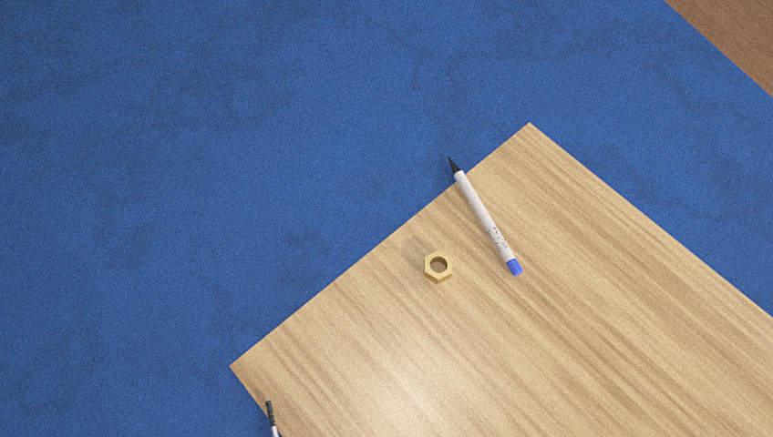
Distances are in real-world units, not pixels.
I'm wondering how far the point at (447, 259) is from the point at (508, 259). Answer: Approximately 4.4 centimetres.
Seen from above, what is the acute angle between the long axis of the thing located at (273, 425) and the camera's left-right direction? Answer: Approximately 72°.
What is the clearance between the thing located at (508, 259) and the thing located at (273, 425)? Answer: Approximately 18.3 centimetres.
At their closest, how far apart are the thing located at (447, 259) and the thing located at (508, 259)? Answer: Approximately 3.5 centimetres.
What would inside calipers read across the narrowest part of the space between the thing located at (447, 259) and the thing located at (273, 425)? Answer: Approximately 13.1 centimetres.
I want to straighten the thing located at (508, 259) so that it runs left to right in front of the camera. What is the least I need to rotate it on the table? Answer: Approximately 65°.
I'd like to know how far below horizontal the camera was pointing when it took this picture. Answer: Approximately 63°.
